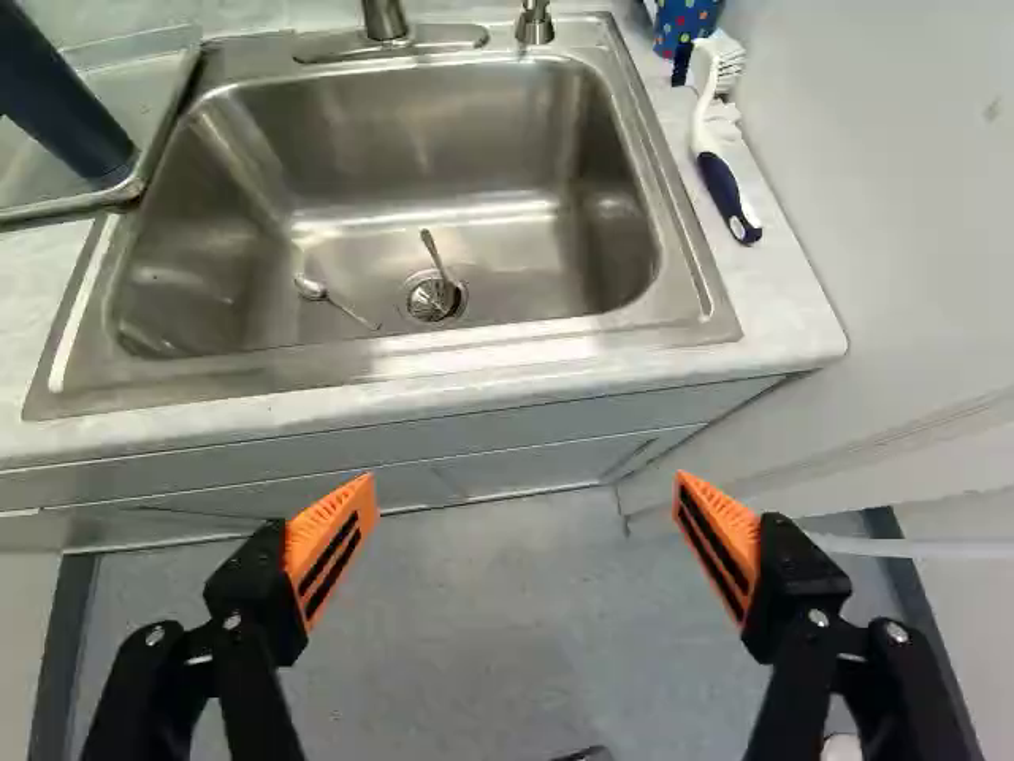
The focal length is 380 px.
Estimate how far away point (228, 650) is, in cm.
9.7
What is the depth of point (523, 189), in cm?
63.9
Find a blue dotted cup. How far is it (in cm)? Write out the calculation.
Location: (682, 19)
Edges: (655, 29), (713, 29)
Span in the image = 713 − 655 = 58 px
True span ≈ 7.0 cm
Distance from the camera = focal length × true span / span in the image = 380 × 7.0 / 58 = 45.9 cm
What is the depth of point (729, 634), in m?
1.014
